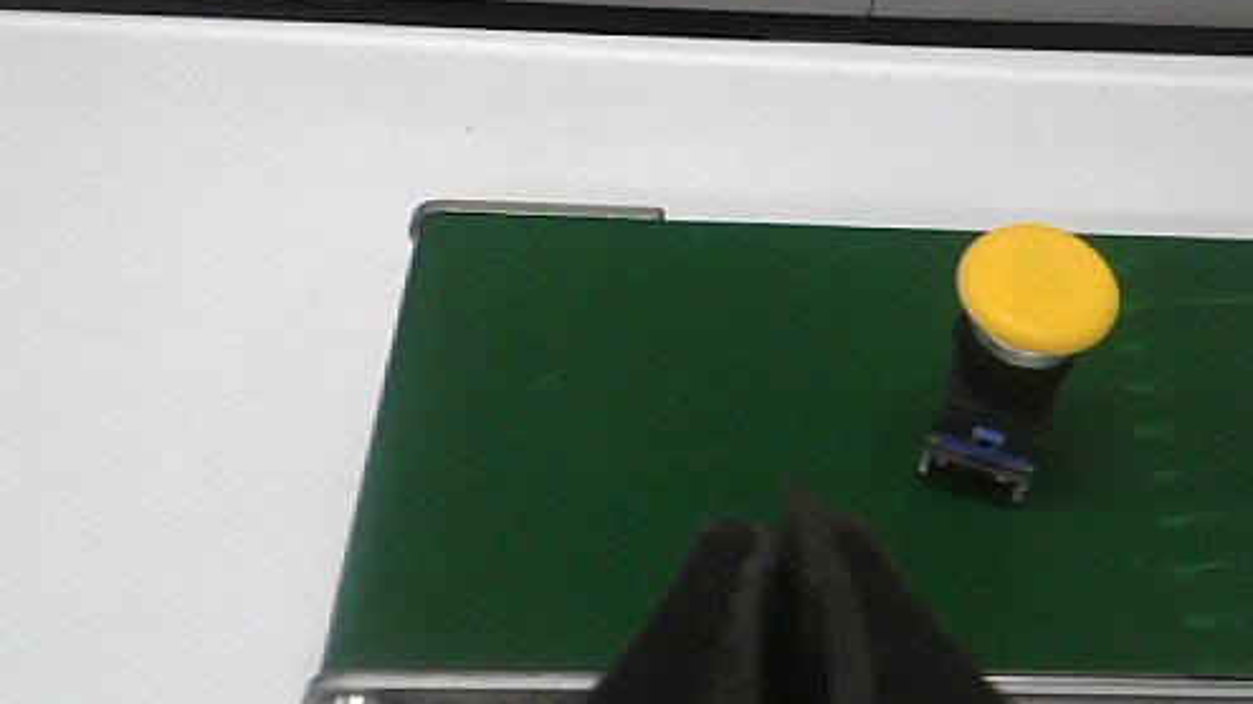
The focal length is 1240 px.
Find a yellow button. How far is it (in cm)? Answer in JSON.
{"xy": [1036, 287], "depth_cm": 29.9}
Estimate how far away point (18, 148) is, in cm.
48.8
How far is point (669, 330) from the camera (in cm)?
37.3
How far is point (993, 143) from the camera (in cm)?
52.8
